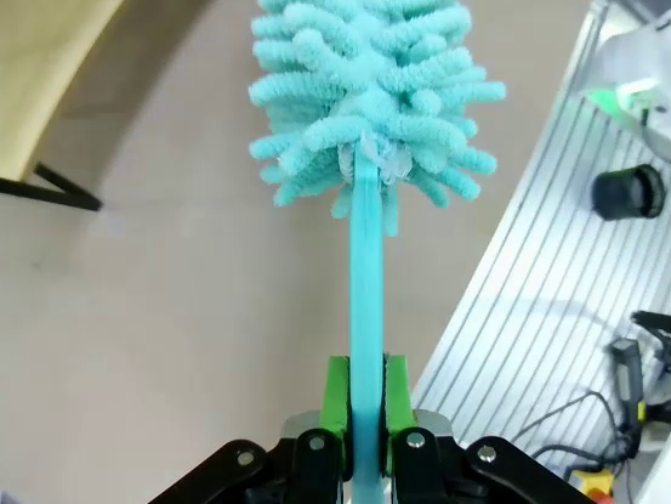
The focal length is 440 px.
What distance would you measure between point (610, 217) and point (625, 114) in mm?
186

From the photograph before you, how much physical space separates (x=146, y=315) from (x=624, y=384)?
718 mm

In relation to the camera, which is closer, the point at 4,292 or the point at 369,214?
the point at 369,214

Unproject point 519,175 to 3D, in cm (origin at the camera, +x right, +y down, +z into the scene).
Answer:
(20.4, -8.6, 45.4)

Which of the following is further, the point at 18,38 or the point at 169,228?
the point at 169,228

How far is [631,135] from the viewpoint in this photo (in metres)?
0.617

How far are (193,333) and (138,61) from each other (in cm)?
29.6

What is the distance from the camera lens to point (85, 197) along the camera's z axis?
1.227 ft

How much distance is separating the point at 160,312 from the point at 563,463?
0.658 meters

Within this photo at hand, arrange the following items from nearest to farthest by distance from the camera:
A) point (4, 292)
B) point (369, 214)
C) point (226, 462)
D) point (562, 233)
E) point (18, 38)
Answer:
point (226, 462), point (369, 214), point (18, 38), point (4, 292), point (562, 233)

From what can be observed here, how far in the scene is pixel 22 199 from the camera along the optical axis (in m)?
0.402

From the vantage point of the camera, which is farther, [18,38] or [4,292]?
[4,292]

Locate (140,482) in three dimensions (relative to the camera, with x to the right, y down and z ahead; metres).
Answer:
(-0.225, 0.263, 0.422)

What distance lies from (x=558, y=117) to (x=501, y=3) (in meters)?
0.236

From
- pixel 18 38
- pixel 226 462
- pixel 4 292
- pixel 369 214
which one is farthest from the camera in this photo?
pixel 4 292

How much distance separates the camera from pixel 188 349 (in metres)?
0.426

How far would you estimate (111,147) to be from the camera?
0.413m

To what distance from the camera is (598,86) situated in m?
0.609

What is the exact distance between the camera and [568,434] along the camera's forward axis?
2.020 ft

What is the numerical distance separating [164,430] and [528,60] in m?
0.590

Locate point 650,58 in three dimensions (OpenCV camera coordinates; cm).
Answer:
(48.0, -29.9, 50.3)

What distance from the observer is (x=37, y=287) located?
40.6cm

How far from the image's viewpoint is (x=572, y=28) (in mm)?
460
